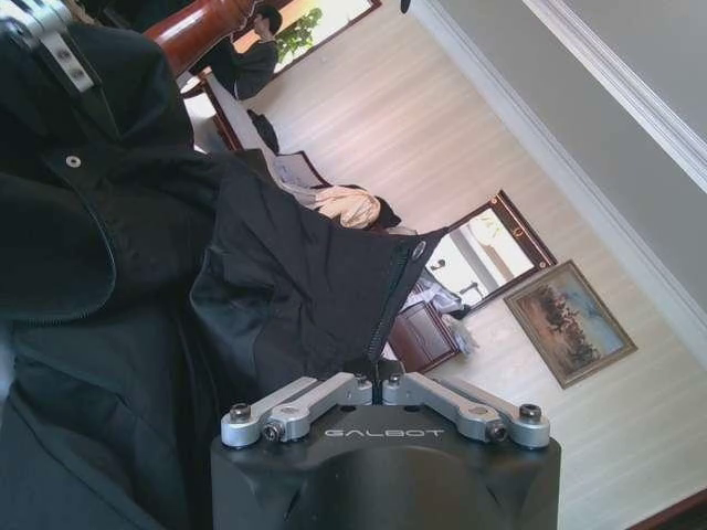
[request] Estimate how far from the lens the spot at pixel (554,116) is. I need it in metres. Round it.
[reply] approx. 3.46 m
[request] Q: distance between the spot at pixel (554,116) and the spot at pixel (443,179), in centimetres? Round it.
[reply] approx. 100 cm
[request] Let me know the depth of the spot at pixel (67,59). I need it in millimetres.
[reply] approx. 331 mm
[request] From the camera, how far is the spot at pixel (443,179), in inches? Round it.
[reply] approx. 152 in
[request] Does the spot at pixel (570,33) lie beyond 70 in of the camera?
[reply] yes
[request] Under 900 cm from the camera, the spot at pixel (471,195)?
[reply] yes
